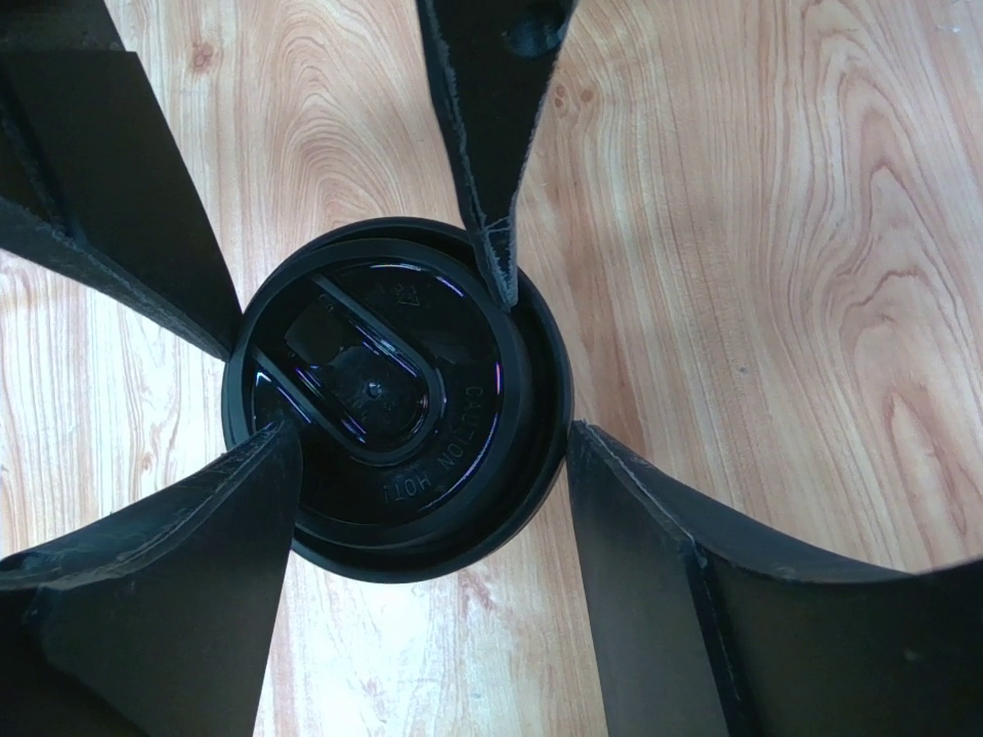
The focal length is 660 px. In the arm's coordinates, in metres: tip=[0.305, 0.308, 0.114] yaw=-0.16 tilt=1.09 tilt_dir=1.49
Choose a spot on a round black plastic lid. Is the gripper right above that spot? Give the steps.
Round black plastic lid: at (412, 377)
Spot straight below the gripper: (430, 441)
Offset right in the picture ~ -0.002 m
Offset up in the picture ~ 0.014 m
Picture right, in the arm's axes = (cos(yaw), sin(yaw)) = (cos(-0.16), sin(-0.16)) = (0.987, -0.159)
Picture up, in the arm's axes = (-sin(yaw), cos(yaw)) = (0.159, 0.987)
Move = offset right * picture right + offset up * picture up = -0.002 * (0.987, -0.159) + 0.014 * (0.159, 0.987) = (0.000, 0.014) m
Goal = tip + move = (0.305, 0.308) + (0.000, 0.014) = (0.305, 0.322) m
Length of the move = sqrt(0.000**2 + 0.014**2) = 0.014 m
Lined up (within 0.02 m)? 0.014 < 0.02, so yes
